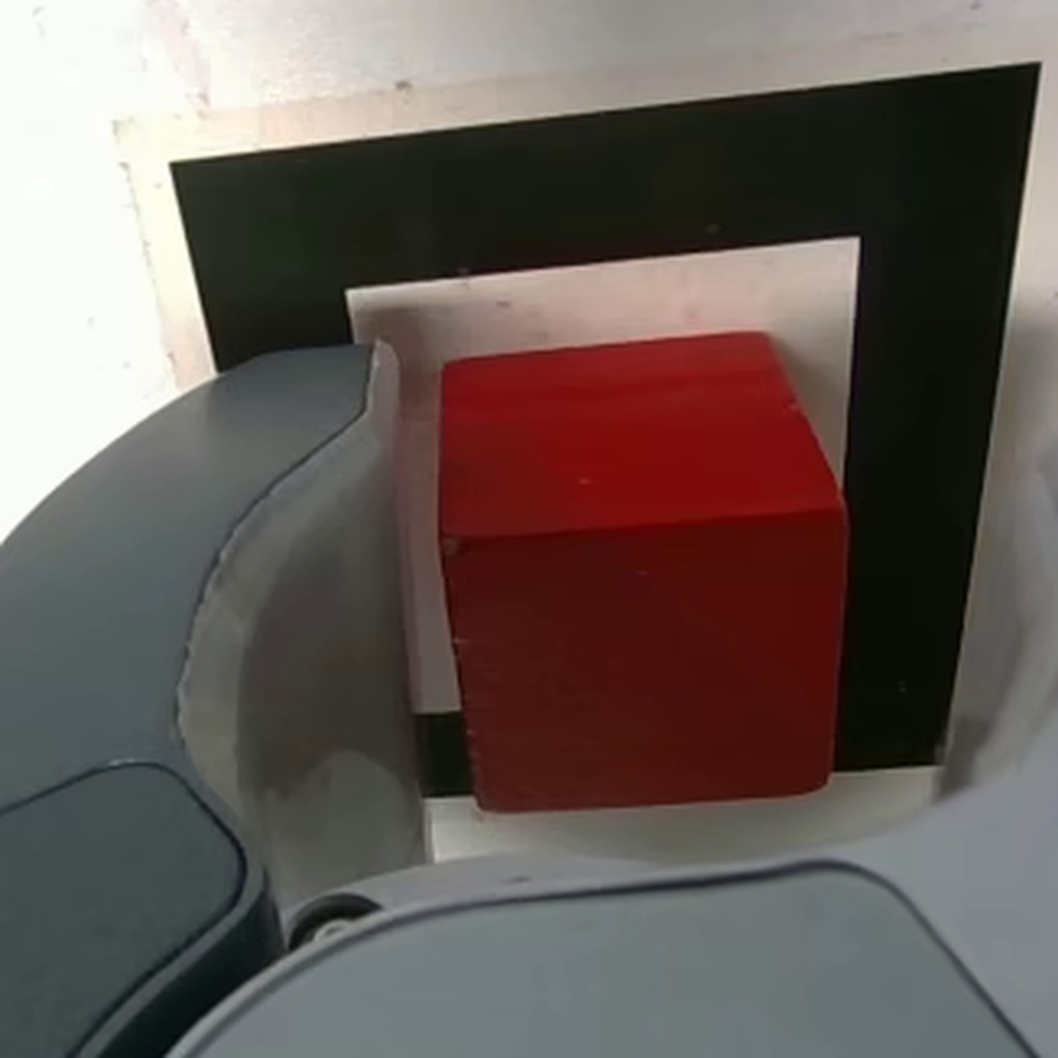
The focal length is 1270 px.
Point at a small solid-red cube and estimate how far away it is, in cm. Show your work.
Position in the image: (640, 520)
Edge pixels: (447, 588), (845, 558)
Span in pixels = √((845 − 447)² + (588 − 558)²) = 399 px
Physical span ≈ 4.0 cm
Depth = focal length × physical span / span in pixels = 1270 × 4.0 / 399 = 12.7 cm
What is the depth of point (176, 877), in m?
0.070
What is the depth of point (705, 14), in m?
0.136
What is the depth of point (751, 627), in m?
0.130
